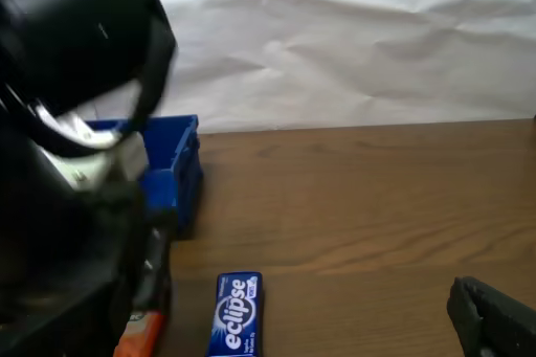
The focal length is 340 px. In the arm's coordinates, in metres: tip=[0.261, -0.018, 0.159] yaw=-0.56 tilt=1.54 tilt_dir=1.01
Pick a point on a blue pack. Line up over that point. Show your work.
Blue pack: at (235, 314)
Where the gripper would land: below the image
Offset right in the image ≈ -0.049 m
Offset up in the image ≈ 0.098 m
Image right, in the arm's axes = (cos(yaw), sin(yaw)) = (cos(-0.56), sin(-0.56)) = (0.847, -0.531)
Image up, in the arm's axes = (-sin(yaw), cos(yaw)) = (0.531, 0.847)
Move = offset right × image right + offset up × image up = -0.049 × (0.847, -0.531) + 0.098 × (0.531, 0.847) = (0.011, 0.109) m
Target = tip + move = (0.261, -0.018) + (0.011, 0.109) = (0.272, 0.091) m
Distance to move = √(0.011² + 0.109²) = 0.110 m
Already lined up (within 0.02 m)? 0.110 ≥ 0.02, so no
